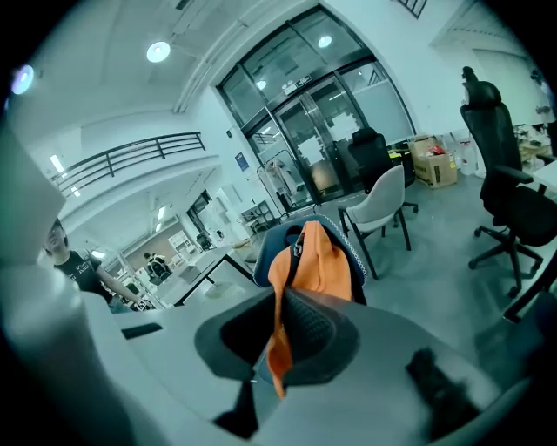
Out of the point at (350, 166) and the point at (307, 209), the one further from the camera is the point at (307, 209).
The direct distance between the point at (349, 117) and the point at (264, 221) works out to 3.2 m.
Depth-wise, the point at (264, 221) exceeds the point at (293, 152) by 0.8 m.
